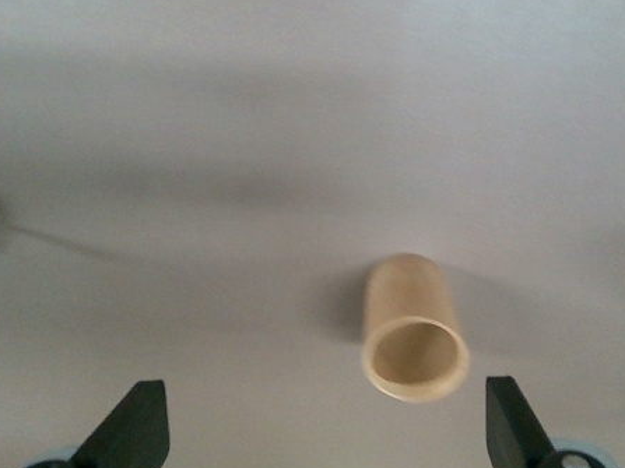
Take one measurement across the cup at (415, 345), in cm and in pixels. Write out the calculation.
True size ≈ 14.0 cm
Endpoints: (415, 254), (415, 401)
Size in the image = 401 - 254 = 147 px
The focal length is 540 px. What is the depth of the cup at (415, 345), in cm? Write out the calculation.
Depth = focal length × true size / size in the image = 540 × 14.0 / 147 = 51.4 cm
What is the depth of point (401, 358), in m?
0.491
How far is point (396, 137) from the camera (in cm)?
51.2
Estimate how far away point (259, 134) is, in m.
0.515
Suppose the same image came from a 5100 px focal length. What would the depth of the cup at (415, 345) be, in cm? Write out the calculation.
Depth = focal length × true size / size in the image = 5100 × 14.0 / 147 = 485.7 cm
